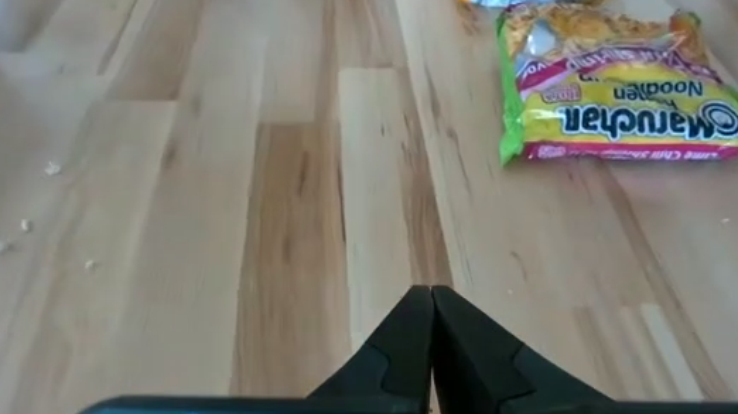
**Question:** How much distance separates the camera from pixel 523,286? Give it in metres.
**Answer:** 0.191 m

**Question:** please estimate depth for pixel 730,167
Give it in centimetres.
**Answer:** 24.3 cm

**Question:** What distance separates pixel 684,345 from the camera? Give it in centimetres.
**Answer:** 17.6 cm

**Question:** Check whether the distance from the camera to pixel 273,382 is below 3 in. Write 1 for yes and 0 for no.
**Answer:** 0

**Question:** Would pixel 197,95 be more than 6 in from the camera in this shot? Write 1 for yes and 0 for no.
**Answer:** 1

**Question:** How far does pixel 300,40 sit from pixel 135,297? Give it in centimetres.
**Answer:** 19.1 cm

